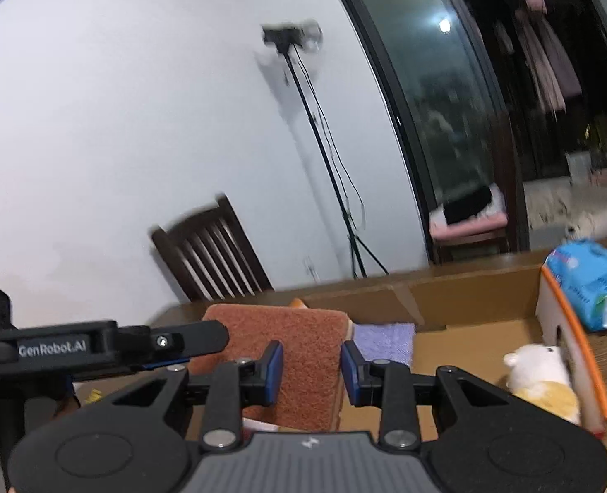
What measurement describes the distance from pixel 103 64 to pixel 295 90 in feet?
3.80

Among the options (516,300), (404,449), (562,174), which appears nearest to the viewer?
(404,449)

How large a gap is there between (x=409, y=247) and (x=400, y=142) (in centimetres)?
64.5

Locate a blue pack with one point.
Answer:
[592, 288]

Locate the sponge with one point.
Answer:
(294, 350)

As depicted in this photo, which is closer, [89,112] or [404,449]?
[404,449]

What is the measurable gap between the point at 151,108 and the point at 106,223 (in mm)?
471

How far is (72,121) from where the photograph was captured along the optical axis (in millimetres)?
657

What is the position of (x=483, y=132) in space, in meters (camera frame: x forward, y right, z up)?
(1.526, 1.056, 0.712)

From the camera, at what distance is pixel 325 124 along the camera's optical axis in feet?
5.51

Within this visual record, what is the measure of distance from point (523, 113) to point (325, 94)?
2.19m

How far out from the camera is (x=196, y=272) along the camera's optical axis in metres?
0.94

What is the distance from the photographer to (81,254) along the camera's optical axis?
26.06 inches

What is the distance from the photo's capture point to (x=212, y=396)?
7.3 cm

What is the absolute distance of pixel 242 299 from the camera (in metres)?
0.70

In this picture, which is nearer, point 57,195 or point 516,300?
point 516,300

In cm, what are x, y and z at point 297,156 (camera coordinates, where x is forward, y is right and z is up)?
(183.2, -4.0, 55.1)

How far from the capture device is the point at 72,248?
0.64m

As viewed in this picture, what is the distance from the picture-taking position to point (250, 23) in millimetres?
1574
